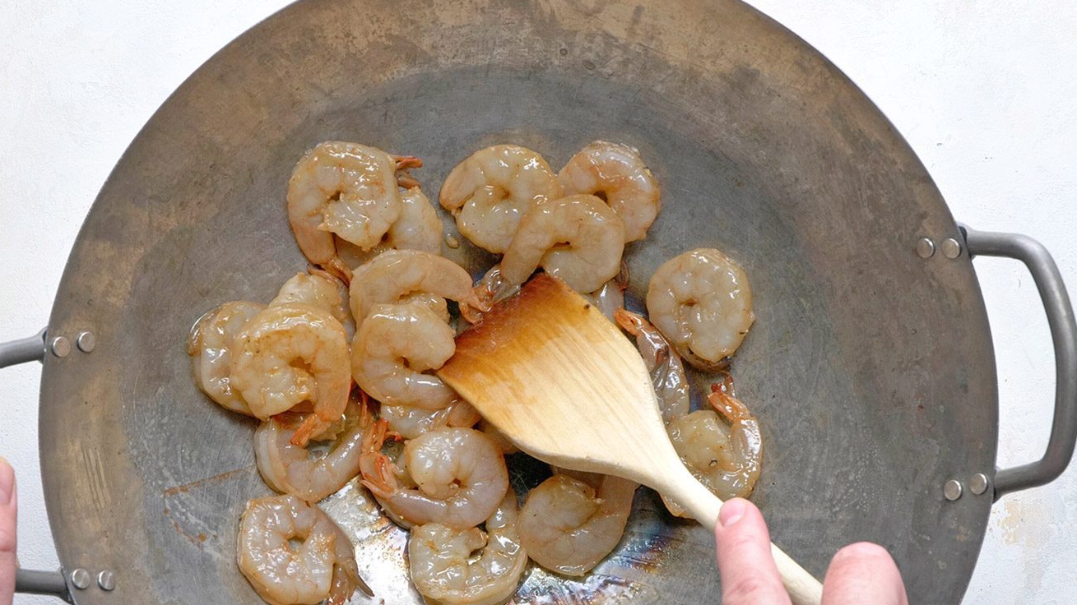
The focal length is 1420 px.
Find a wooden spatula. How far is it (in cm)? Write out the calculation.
Position in the image: (582, 400)
Opposite edges: (485, 317), (819, 602)
Size in the image = √((819 − 485)² + (602 − 317)²) = 439 px
Physical size ≈ 17.1 cm
Depth = focal length × physical size / size in the image = 1420 × 17.1 / 439 = 55.3 cm
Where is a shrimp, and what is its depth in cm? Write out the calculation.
Position in the image: (436, 477)
Opposite edges: (359, 469), (507, 483)
Size in the image = √((507 − 359)² + (483 − 469)²) = 149 px
Physical size ≈ 6.0 cm
Depth = focal length × physical size / size in the image = 1420 × 6.0 / 149 = 57.2 cm
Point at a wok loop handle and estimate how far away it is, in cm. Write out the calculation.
Position in the image: (1060, 356)
Opposite edges: (1025, 234), (1055, 477)
Size in the image = √((1055 − 1025)² + (477 − 234)²) = 245 px
Physical size ≈ 8.2 cm
Depth = focal length × physical size / size in the image = 1420 × 8.2 / 245 = 47.5 cm
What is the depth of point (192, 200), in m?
0.535
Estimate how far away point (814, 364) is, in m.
0.564
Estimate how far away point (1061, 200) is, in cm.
58.8
